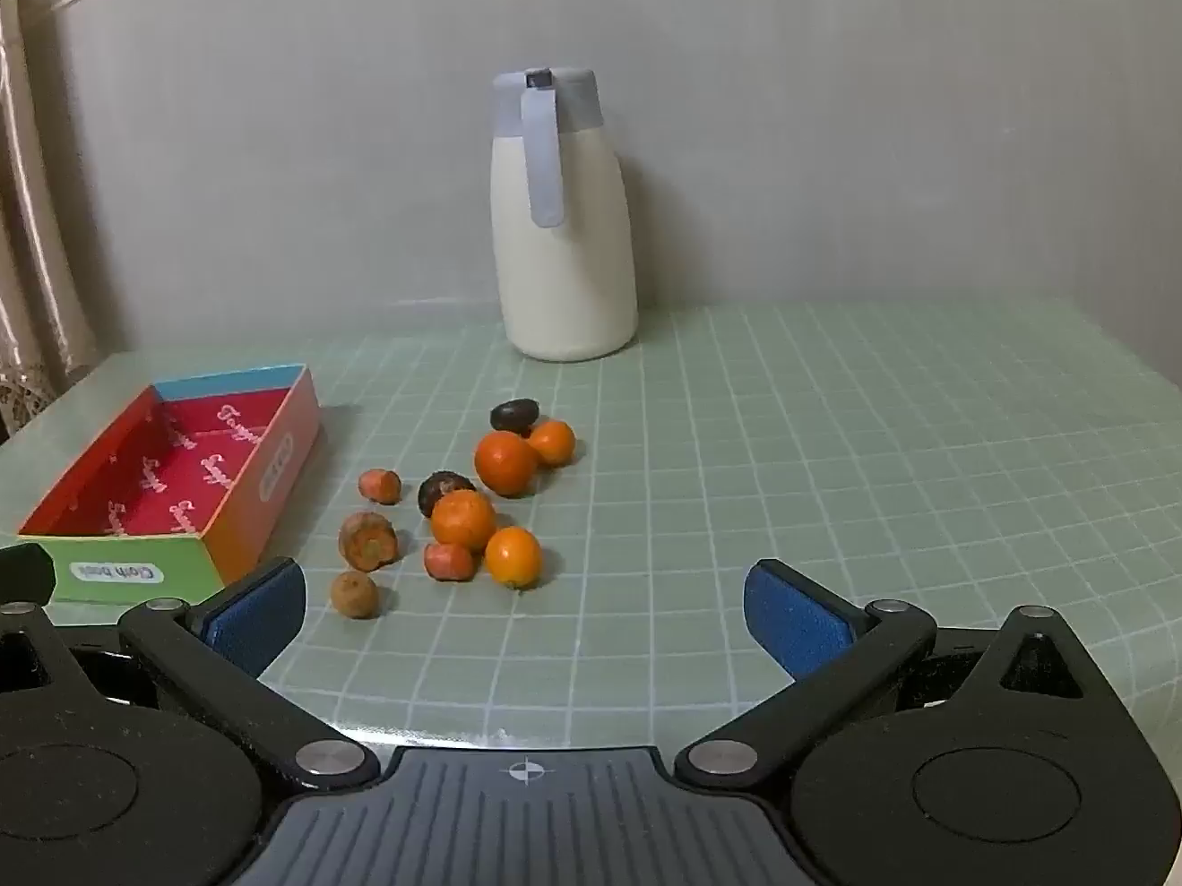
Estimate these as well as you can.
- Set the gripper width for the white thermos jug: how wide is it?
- approximately 4.7 inches
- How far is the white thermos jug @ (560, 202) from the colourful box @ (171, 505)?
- approximately 15.1 inches
